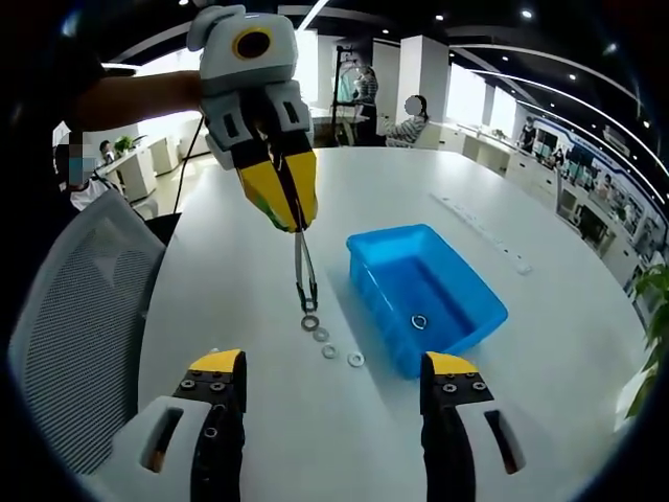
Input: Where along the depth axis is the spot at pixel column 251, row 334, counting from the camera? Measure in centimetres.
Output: about 20.9 centimetres
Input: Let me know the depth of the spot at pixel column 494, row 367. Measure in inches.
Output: about 6.9 inches
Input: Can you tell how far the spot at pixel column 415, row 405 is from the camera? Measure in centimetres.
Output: about 15.6 centimetres
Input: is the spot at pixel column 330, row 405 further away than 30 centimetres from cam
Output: nope
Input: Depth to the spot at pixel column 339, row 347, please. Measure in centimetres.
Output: about 20.4 centimetres
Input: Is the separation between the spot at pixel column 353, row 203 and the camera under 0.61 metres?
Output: yep
